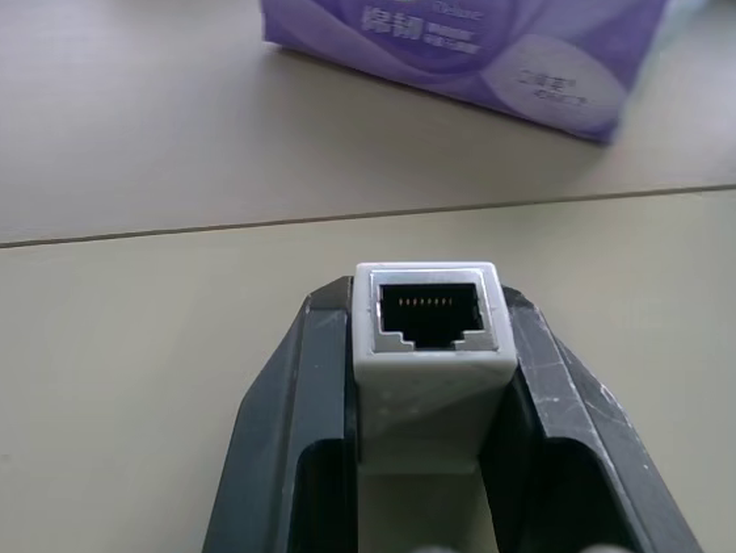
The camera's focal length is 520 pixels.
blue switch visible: NO.
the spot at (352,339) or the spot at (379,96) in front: The spot at (352,339).
